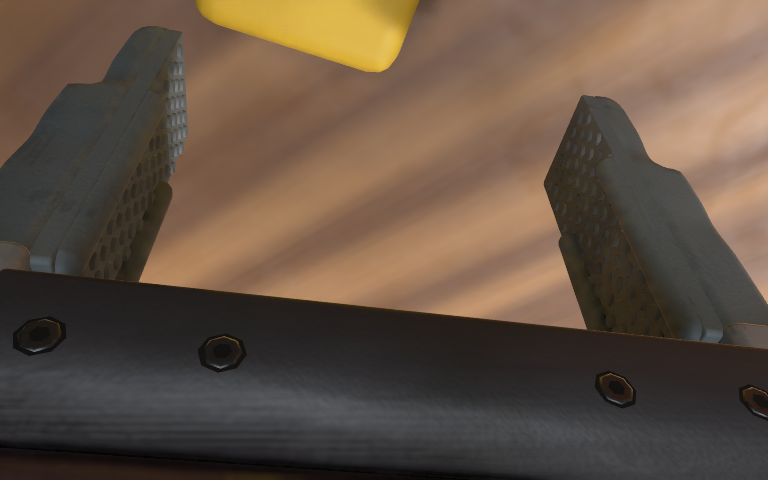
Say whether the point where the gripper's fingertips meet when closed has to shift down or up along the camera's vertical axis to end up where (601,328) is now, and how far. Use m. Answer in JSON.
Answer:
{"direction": "down", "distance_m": 0.049}

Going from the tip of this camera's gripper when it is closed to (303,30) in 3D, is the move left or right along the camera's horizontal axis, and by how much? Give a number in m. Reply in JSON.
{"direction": "left", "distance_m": 0.021}

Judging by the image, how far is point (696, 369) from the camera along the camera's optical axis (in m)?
0.071

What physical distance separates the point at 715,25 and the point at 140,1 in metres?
0.177

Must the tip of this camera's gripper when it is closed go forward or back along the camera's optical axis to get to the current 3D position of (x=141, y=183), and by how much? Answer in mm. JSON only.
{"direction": "back", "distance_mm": 35}

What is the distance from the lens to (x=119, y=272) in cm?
10.9

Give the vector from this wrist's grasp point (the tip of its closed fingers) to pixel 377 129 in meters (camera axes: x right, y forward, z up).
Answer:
(-0.002, 0.061, 0.007)

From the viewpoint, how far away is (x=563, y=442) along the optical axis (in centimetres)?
6.1

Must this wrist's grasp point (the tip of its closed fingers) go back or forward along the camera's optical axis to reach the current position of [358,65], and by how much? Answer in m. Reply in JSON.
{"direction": "forward", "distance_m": 0.023}

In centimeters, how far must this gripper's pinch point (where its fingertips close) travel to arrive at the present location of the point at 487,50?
6.1

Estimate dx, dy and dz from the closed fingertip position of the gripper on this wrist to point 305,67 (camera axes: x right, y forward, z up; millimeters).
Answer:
(-25, 45, 25)

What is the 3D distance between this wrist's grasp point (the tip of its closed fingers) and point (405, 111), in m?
0.058

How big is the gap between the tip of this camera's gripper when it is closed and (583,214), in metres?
0.055

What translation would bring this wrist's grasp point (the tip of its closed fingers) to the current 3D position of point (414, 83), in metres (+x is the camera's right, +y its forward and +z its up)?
(0.011, 0.049, 0.021)

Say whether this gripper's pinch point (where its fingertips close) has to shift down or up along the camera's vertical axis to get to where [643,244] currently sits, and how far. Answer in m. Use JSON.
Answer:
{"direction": "down", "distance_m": 0.032}

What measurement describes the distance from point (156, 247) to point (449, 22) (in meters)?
0.148

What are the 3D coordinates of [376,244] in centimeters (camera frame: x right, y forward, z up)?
(-0.3, 24.8, -0.2)

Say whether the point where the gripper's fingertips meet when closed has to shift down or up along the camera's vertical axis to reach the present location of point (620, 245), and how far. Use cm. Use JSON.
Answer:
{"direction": "down", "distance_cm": 3.3}

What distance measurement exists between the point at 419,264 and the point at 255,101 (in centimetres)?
9.8

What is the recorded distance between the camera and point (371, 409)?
60 mm
